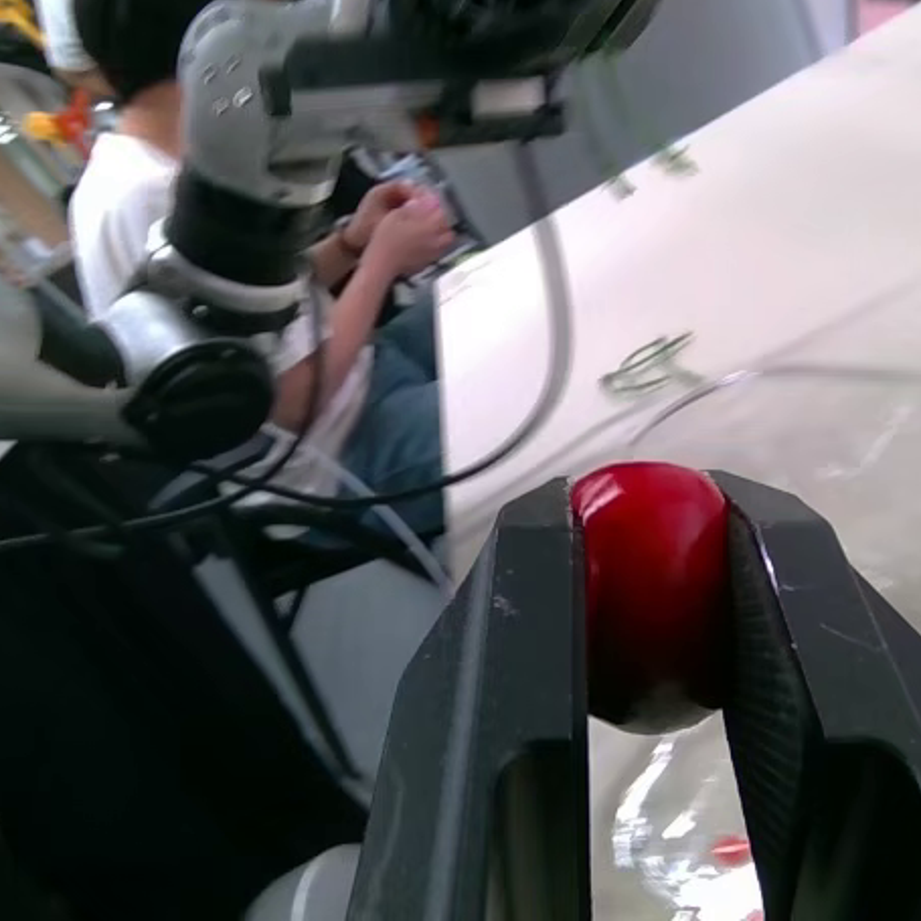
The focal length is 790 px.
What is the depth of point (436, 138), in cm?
21.7
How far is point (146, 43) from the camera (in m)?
0.871
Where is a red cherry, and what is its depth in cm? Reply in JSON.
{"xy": [652, 517], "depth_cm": 8.1}
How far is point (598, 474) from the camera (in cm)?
8.8
